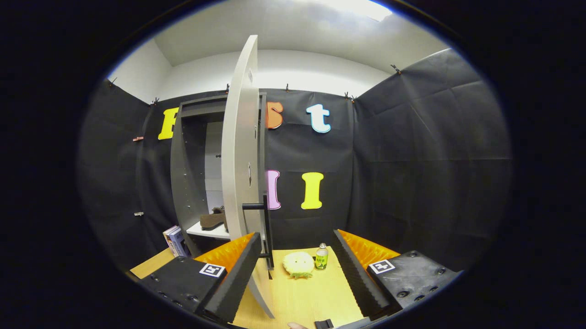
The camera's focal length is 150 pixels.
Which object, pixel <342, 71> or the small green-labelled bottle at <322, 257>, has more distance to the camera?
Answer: pixel <342, 71>
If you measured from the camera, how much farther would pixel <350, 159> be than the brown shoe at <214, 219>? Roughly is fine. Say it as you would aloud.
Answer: sixty-one centimetres
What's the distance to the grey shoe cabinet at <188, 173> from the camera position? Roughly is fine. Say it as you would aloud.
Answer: fifty-eight centimetres
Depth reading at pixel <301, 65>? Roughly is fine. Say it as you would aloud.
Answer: one hundred fourteen centimetres
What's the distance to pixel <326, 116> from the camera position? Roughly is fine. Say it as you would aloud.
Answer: one hundred thirteen centimetres
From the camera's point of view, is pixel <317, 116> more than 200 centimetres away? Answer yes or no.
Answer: no
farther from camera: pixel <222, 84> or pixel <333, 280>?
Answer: pixel <222, 84>
